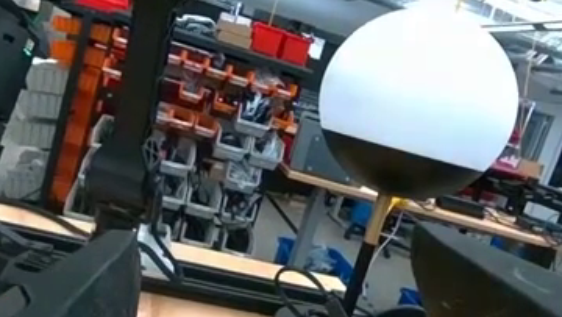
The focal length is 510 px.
Which of the spot at (350, 235) and the spot at (178, 191) is the camera farther from?
spot at (350, 235)
How far do you reckon the spot at (163, 133) is from the spot at (341, 172), in meters?
0.83
Could you work out the distance between the spot at (350, 235) and the spot at (35, 133), in meters?
2.16
Compute the depth of the spot at (72, 139) in camera coordinates. Report lengths in meters.
2.53
Find the depth of the spot at (341, 172). Report lengths in meters.
2.35
Has the spot at (35, 133) got more than 2 m of space between it and the camera? Yes or no?
yes
What's the distance from my viewpoint to the spot at (163, 133), in meters?
2.21
